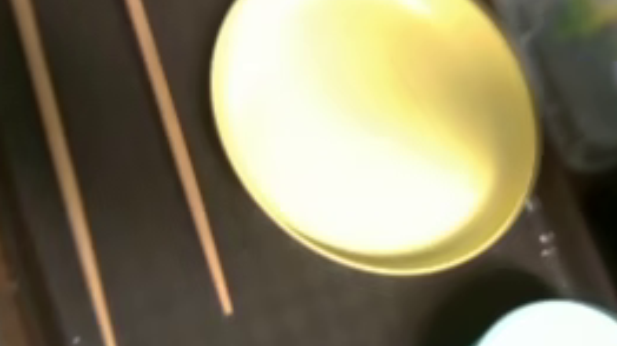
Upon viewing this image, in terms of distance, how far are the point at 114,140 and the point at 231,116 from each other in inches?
2.39

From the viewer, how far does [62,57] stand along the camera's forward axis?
0.38 meters

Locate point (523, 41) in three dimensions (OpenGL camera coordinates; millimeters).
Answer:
(128, 78, -482)

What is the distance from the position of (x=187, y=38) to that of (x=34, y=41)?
0.08 meters

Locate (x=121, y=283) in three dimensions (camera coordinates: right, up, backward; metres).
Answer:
(-0.088, -0.052, -0.351)

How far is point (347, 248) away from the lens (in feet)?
1.30

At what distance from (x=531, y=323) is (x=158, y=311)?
0.619 ft

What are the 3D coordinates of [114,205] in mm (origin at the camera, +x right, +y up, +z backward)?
(-94, -16, -362)

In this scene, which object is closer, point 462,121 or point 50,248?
point 50,248

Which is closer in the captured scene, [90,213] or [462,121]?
[90,213]

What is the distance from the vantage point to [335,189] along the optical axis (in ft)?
1.33

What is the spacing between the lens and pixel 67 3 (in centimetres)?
39.0

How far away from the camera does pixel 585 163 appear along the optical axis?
1.533ft

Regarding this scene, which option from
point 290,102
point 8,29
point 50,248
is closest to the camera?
point 50,248

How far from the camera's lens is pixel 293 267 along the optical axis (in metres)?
0.38

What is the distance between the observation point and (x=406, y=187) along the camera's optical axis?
0.42 m

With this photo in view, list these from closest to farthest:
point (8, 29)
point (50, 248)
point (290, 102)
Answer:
point (50, 248) → point (8, 29) → point (290, 102)

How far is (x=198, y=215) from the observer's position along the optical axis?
1.228ft

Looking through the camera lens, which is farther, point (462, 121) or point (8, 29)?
point (462, 121)

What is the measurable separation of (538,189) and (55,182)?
0.880 feet

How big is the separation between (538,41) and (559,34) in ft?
0.04

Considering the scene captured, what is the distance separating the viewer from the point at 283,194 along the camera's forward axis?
39.3 centimetres

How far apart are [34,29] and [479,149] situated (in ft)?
0.81
